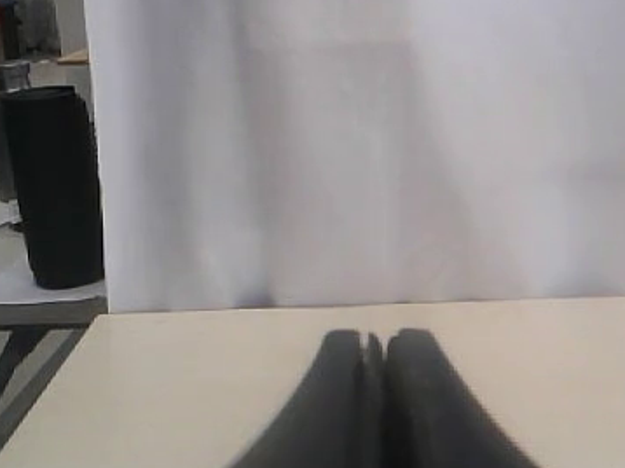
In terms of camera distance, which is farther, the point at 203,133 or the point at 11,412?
the point at 11,412

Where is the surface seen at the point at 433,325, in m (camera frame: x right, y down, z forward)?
(0.095, 0.072, 0.673)

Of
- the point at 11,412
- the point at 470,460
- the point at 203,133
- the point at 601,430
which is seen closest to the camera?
the point at 470,460

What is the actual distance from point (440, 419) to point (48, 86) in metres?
0.788

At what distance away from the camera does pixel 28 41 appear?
4.243 meters

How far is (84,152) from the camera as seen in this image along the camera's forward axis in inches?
31.88

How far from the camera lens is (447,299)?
71.8 cm

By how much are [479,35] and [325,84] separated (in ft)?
0.407

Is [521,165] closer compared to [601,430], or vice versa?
[601,430]

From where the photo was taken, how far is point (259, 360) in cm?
64.2

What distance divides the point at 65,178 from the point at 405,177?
0.321 meters

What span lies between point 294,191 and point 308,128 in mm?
54

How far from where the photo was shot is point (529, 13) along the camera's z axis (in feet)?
2.070

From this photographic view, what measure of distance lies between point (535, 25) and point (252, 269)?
0.302 meters

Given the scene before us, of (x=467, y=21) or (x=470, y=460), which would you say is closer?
(x=470, y=460)

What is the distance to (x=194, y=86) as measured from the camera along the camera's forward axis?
2.221 feet

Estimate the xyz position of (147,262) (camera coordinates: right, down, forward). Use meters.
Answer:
(-0.136, 0.024, 0.733)

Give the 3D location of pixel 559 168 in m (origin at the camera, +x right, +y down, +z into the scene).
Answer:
(0.197, -0.052, 0.670)

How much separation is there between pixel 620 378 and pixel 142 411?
32.3 centimetres

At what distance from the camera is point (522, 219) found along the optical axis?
2.255 feet

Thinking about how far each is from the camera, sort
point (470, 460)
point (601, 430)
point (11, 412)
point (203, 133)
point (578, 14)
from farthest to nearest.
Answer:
point (11, 412)
point (203, 133)
point (578, 14)
point (601, 430)
point (470, 460)

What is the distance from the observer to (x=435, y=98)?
2.169ft

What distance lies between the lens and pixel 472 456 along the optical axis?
0.268ft
